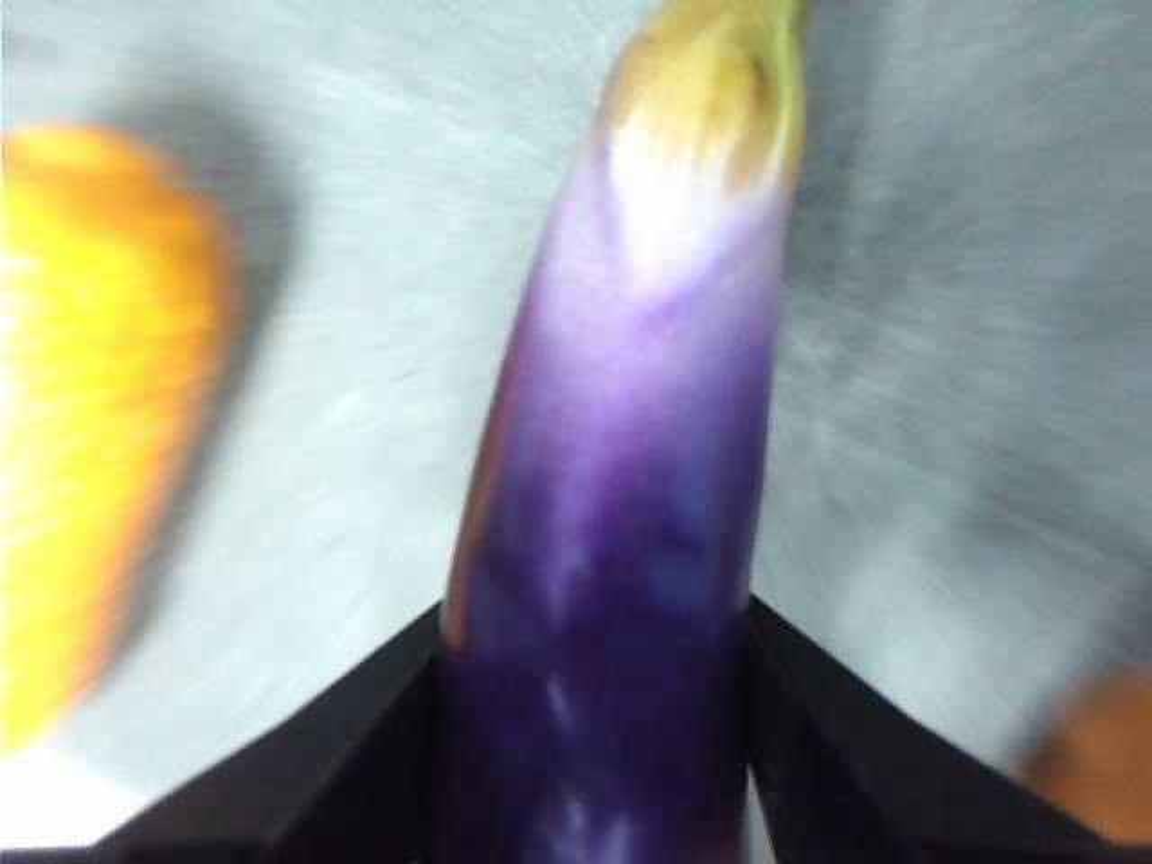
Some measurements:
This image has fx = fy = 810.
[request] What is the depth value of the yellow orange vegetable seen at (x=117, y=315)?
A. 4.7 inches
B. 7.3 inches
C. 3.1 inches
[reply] A. 4.7 inches
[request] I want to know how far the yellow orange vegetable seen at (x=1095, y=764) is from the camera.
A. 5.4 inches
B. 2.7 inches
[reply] A. 5.4 inches
